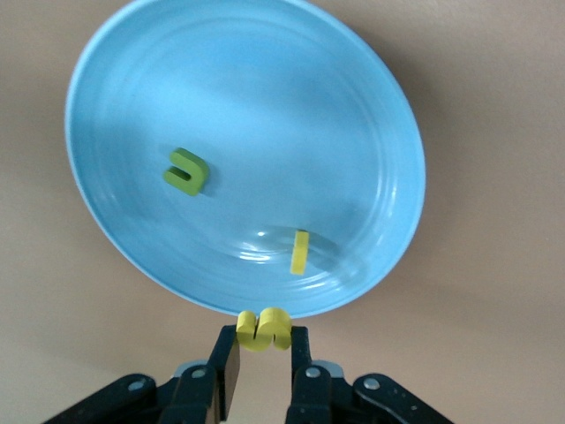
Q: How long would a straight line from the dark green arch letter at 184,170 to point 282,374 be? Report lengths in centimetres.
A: approx. 21.0 centimetres
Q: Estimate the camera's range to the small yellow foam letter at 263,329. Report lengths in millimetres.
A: approx. 148 millimetres
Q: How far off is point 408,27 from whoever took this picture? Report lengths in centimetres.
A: approx. 15.5 centimetres
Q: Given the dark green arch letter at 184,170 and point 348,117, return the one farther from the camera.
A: the dark green arch letter at 184,170
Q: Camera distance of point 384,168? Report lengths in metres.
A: approx. 0.181 metres
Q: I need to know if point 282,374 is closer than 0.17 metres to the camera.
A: no
